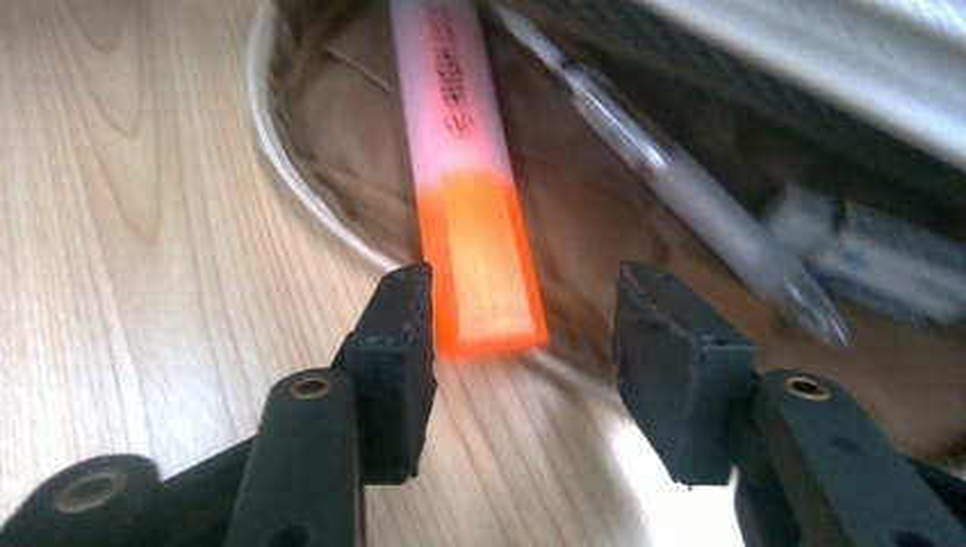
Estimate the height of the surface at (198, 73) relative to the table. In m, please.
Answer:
It's 0.00 m up.
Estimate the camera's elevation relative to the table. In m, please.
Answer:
It's 0.12 m up.
